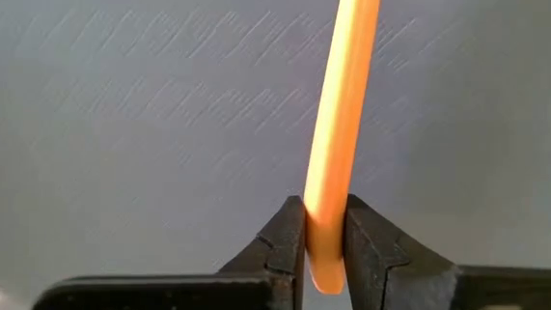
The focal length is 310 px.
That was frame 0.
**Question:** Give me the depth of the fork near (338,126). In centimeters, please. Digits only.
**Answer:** 8.7

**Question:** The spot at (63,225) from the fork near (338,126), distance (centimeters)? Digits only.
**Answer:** 14.2

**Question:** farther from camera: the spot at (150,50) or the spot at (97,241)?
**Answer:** spot at (97,241)

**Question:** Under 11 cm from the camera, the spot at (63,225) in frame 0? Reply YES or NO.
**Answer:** NO

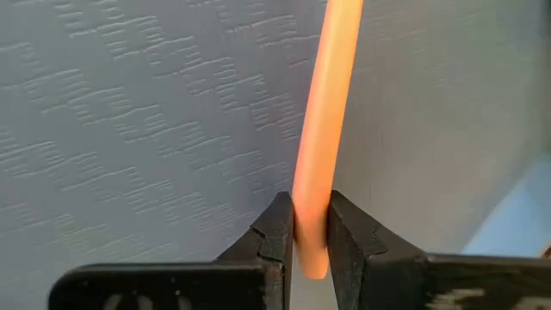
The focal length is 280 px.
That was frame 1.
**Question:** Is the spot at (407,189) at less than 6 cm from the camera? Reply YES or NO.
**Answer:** NO

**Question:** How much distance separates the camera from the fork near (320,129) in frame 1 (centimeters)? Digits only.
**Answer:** 8.7

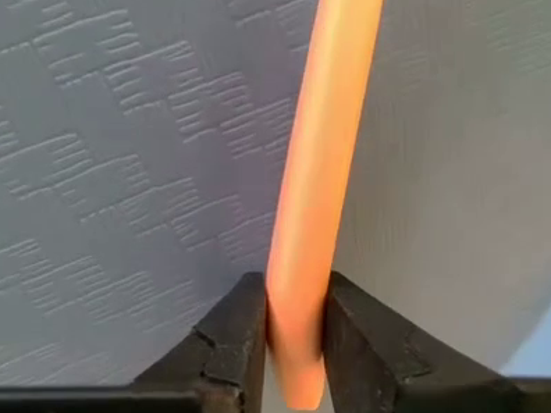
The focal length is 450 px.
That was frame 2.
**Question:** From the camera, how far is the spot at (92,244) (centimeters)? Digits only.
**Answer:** 9.0

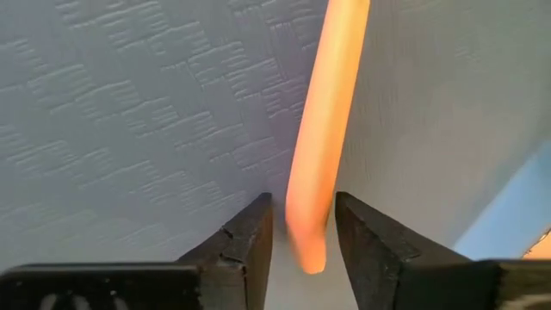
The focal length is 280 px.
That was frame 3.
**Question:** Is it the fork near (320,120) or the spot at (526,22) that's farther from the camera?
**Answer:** spot at (526,22)

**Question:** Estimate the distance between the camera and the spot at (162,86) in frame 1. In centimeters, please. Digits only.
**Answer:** 8.7

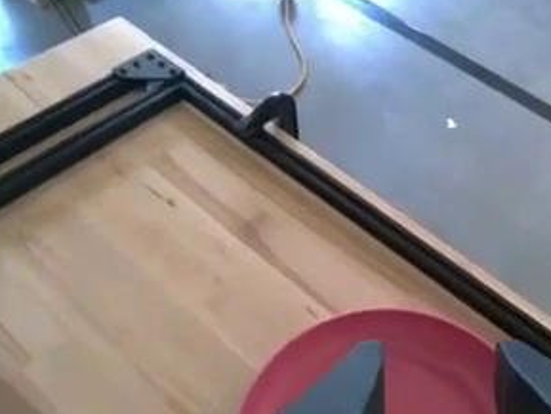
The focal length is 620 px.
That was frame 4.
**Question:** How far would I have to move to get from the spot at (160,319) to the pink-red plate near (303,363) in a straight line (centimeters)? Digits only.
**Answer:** 14.6

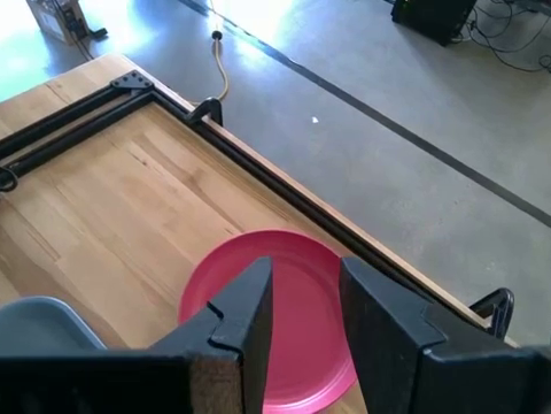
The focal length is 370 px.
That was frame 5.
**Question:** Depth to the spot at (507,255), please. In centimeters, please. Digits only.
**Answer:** 163.0

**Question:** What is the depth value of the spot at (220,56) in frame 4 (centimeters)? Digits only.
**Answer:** 227.4

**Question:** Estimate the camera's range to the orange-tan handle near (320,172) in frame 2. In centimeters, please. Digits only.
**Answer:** 8.4

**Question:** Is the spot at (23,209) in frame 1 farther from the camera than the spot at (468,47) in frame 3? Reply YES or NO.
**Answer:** NO

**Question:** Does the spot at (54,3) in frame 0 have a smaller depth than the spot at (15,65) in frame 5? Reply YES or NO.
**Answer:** YES

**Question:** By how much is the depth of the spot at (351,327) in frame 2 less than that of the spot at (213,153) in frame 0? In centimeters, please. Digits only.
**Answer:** 4.6

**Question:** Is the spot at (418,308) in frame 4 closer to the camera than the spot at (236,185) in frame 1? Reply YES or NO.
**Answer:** NO

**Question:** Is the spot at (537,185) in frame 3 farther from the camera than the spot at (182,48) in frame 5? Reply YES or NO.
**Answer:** NO

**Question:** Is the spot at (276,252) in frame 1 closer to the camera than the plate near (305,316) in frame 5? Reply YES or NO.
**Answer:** YES

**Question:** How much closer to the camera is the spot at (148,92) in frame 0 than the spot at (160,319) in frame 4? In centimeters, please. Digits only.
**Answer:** 47.4

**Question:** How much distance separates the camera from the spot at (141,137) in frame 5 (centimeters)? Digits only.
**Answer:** 68.2

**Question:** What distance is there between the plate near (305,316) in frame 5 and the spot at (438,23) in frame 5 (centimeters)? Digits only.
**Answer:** 270.6

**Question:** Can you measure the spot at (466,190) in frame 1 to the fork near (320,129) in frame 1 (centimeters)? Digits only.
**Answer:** 11.2

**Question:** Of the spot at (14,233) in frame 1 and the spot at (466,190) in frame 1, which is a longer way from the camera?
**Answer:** spot at (466,190) in frame 1

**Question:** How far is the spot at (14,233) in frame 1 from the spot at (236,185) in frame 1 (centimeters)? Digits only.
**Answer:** 7.3

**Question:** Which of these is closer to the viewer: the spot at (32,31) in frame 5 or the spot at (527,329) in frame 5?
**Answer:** spot at (527,329) in frame 5

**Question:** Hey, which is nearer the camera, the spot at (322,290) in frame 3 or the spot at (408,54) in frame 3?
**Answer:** spot at (408,54) in frame 3

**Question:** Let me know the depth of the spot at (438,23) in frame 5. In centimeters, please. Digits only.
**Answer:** 255.2

